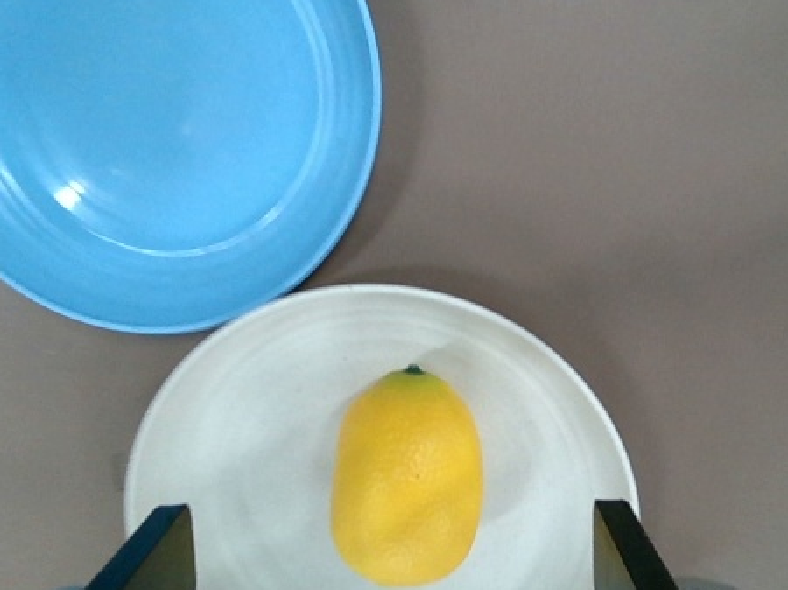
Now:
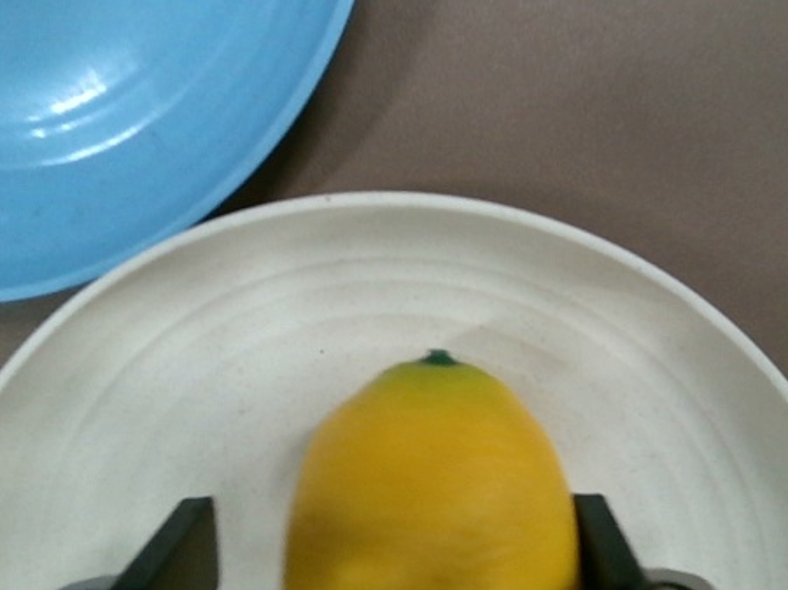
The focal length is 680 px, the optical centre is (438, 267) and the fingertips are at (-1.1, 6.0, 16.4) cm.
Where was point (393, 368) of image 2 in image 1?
[389, 374]
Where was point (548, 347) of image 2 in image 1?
[472, 361]
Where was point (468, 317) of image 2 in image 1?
[427, 342]
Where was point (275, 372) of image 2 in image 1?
[319, 369]
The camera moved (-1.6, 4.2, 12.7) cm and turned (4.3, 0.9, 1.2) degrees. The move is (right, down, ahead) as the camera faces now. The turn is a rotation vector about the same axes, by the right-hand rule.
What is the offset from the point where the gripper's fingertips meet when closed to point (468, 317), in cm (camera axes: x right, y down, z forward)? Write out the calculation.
In image 1: (427, 342)
Lens distortion: small
Without the rotation = (427, 342) rotated by (-4.3, -0.9, -1.2) degrees = (418, 395)
Shift in y = 395 − 317 = 78 px
Pixels from centre = 395 − 267 = 128 px
Depth = (focal length × move down − pixels from centre × move ahead) ÷ shift = (680 × 4.2 − 128 × 12.7) ÷ 78 = (2856 − 1625.6) ÷ 78 = 1230.4 ÷ 78 = 15.8 cm
Right of the camera = (x − centre x) × depth ÷ focal length = (468 − 438) × 15.8 ÷ 680 = 0.7 cm
Down from the camera = (y − centre y) × depth ÷ focal length = (317 − 267) × 15.8 ÷ 680 = 1.2 cm
Offset = (right, down, depth) − fingertips = (0.7, 1.2, 15.8) − (-1.1, 6.0, 16.4) = (1.8, -4.8, -0.6) cm
Between the fingers? no
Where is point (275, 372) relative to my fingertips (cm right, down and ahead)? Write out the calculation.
In image 1: (319, 369)
Lens distortion: small
Without the rotation = (319, 369) rotated by (-4.3, -0.9, -1.2) degrees = (309, 425)
Shift in y = 425 − 372 = 53 px
Pixels from centre = 425 − 267 = 158 px
Depth = (focal length × move down − pixels from centre × move ahead) ÷ shift = (680 × 4.2 − 158 × 12.7) ÷ 53 = (2856 − 2006.6) ÷ 53 = 849.4 ÷ 53 = 16.0 cm
Right of the camera = (x − centre x) × depth ÷ focal length = (275 − 438) × 16.0 ÷ 680 = -3.8 cm
Down from the camera = (y − centre y) × depth ÷ focal length = (372 − 267) × 16.0 ÷ 680 = 2.5 cm
Offset = (right, down, depth) − fingertips = (-3.8, 2.5, 16.0) − (-1.1, 6.0, 16.4) = (-2.7, -3.5, -0.4) cm
Between the fingers? no
